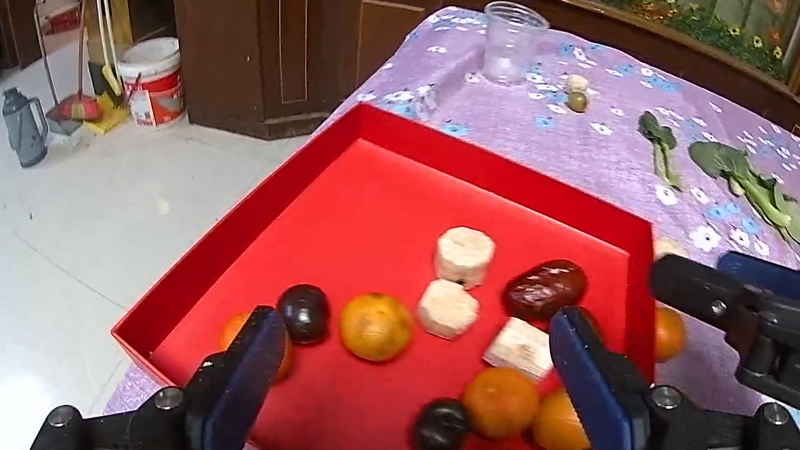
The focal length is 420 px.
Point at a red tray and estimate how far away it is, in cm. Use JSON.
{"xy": [349, 217], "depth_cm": 26.1}
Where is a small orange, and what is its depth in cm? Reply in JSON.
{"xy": [500, 401], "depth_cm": 16.1}
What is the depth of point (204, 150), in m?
1.514
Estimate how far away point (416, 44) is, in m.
0.539
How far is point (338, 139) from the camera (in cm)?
29.3
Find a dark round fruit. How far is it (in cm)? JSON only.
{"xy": [304, 306], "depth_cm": 18.5}
